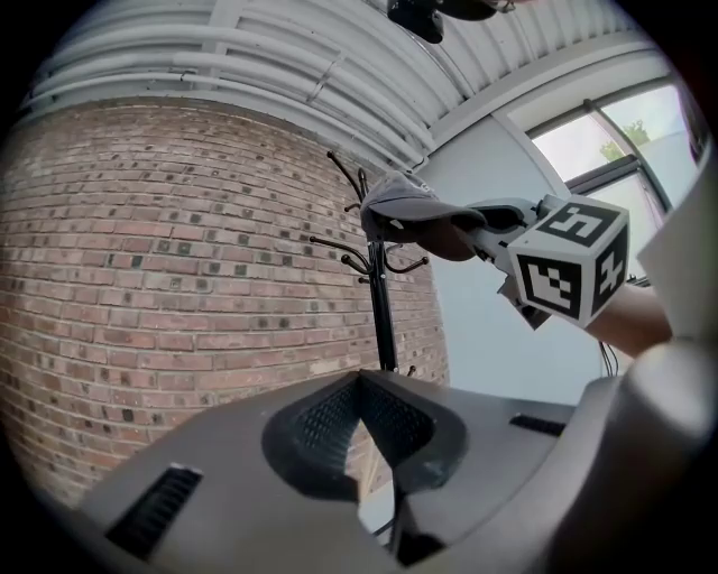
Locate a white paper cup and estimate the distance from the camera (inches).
I can't spot any white paper cup.
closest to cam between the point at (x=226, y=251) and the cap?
the cap
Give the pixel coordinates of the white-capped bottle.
I don't see a white-capped bottle.
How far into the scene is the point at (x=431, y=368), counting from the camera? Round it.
42 inches
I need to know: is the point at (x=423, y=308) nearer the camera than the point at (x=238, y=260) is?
no
